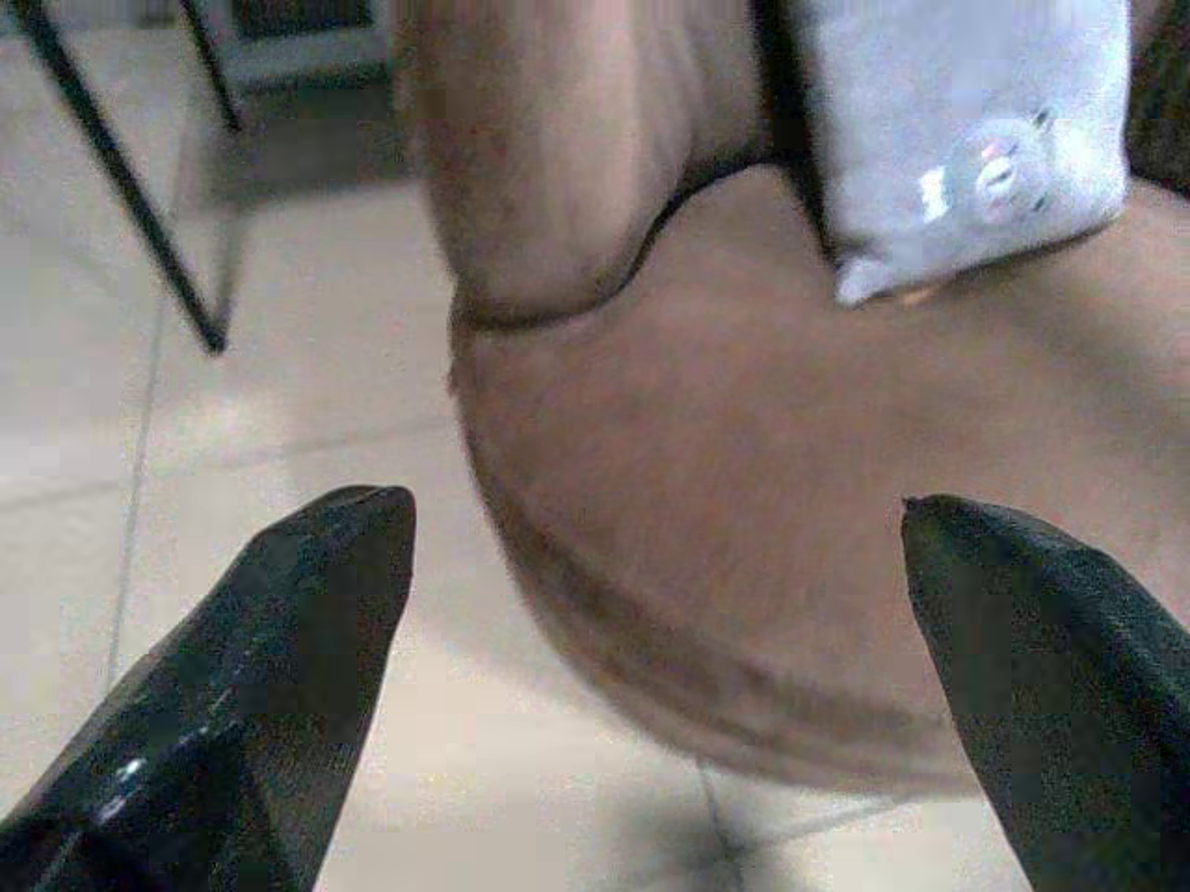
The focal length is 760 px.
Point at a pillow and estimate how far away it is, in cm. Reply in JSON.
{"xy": [969, 116], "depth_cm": 47.8}
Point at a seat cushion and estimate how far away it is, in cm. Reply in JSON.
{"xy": [700, 450], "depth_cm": 46.2}
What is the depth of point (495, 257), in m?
0.475
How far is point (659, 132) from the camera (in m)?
0.532
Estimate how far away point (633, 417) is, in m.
0.484
